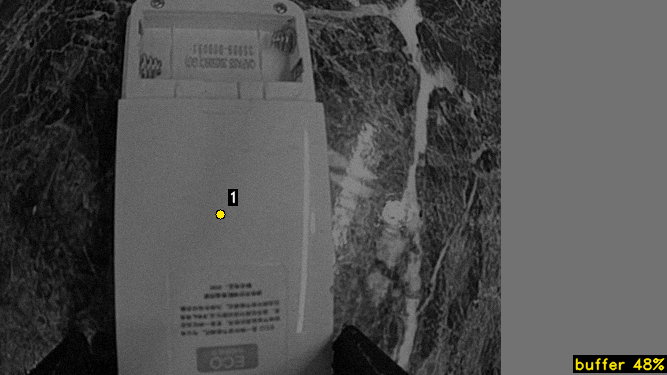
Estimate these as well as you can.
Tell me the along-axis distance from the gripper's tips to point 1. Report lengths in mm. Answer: around 13 mm
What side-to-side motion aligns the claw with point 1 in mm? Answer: right 1 mm
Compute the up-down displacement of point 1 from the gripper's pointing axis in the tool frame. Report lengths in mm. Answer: up 36 mm
